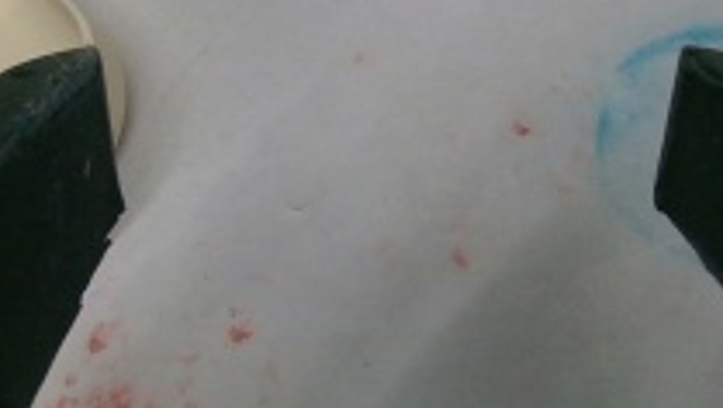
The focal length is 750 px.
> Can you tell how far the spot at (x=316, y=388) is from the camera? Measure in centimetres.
14.2
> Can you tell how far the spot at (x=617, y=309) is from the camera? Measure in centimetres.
13.2
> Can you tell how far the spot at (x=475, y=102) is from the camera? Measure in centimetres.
15.6
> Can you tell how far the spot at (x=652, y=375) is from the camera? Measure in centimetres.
12.7
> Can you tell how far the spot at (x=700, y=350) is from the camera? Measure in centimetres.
12.6
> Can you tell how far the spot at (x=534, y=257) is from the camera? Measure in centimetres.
14.0
